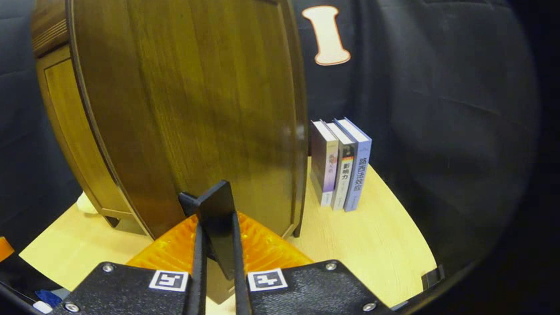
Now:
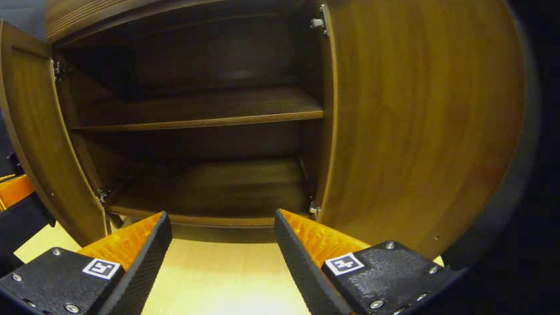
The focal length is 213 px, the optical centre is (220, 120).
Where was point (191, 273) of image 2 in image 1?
hidden
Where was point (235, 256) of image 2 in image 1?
hidden
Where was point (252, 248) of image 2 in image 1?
hidden
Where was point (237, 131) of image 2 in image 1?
hidden
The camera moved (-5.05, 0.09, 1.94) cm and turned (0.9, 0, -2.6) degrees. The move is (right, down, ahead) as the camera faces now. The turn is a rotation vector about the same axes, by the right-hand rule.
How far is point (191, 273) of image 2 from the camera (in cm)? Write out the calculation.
Match in image 1: hidden, so can't triangulate
Depth by eye: about 37.8 cm
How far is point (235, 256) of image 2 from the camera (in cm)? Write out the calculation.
Match in image 1: hidden, so can't triangulate
Depth by eye: about 42.8 cm
